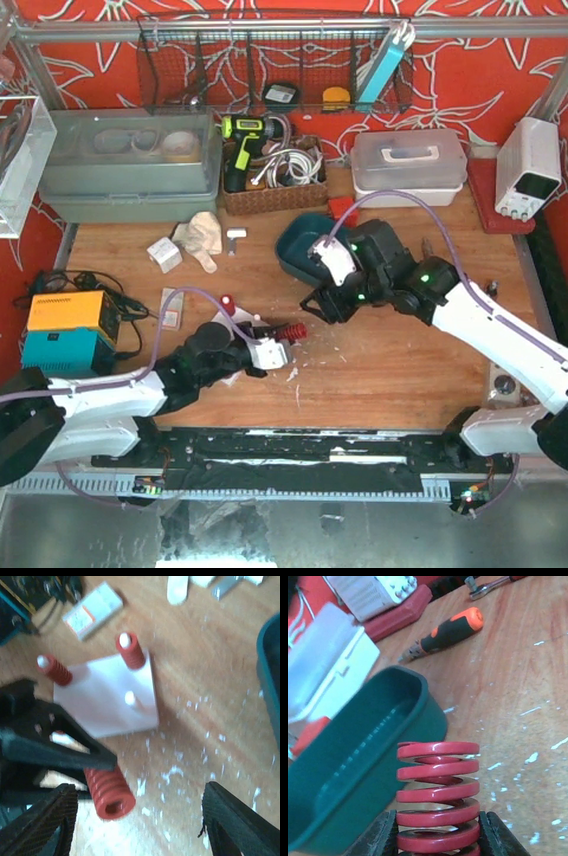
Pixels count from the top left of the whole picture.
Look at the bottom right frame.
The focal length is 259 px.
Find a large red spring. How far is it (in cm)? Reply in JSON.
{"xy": [436, 796], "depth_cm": 7.8}
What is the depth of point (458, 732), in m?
0.301
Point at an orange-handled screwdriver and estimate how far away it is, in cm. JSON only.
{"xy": [444, 633], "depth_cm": 41.5}
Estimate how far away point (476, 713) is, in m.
0.301
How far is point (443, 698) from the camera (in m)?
0.360
